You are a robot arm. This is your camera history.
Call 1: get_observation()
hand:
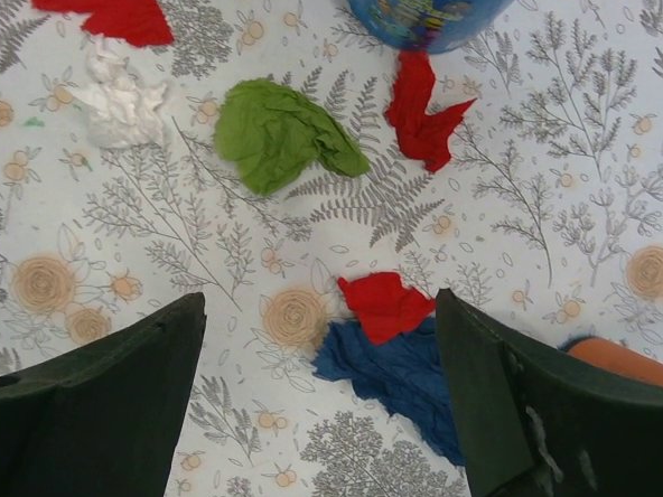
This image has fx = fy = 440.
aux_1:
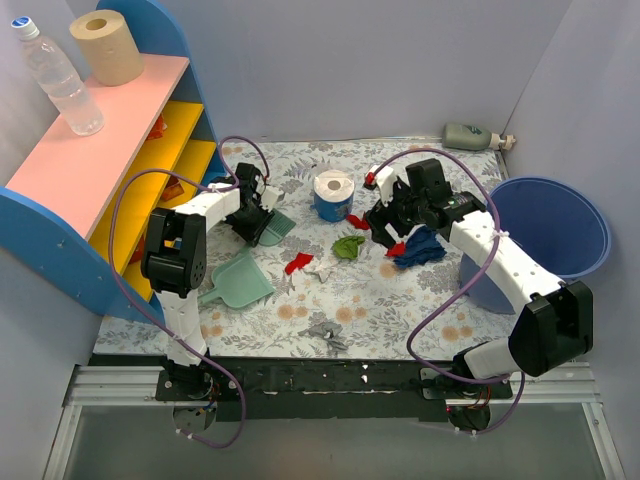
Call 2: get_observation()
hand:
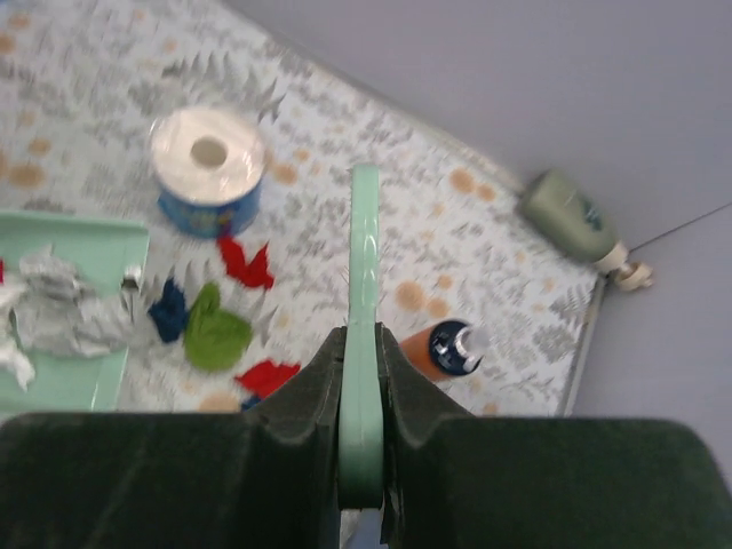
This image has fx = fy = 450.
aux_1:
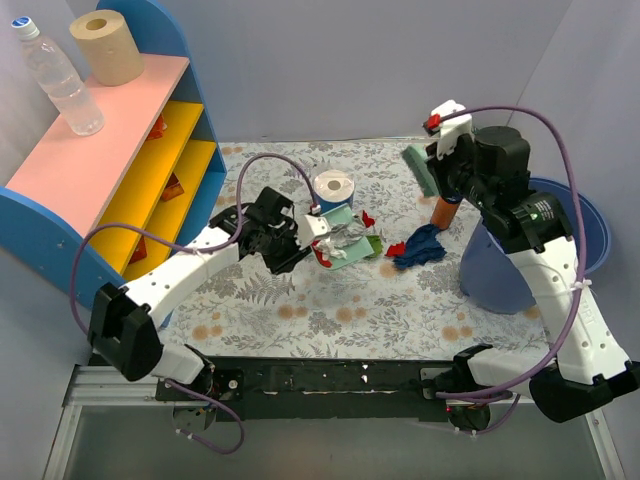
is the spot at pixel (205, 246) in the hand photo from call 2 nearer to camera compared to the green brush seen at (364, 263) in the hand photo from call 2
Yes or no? No
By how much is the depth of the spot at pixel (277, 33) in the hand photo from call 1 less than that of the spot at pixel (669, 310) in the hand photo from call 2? 28.3 centimetres
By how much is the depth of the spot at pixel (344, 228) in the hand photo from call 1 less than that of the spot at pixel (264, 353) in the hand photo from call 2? 19.6 centimetres
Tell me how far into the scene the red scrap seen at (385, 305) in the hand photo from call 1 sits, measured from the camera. 30.2 centimetres
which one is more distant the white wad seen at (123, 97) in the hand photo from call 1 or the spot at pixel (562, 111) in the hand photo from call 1 The spot at pixel (562, 111) in the hand photo from call 1
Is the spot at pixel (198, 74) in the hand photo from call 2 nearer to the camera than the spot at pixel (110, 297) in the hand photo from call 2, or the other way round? The spot at pixel (110, 297) in the hand photo from call 2
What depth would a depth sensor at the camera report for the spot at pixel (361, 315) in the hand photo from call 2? 14.1 centimetres
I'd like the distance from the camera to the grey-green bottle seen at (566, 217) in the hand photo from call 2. 62.4 centimetres
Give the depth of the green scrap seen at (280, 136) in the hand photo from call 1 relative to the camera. 28.2 centimetres
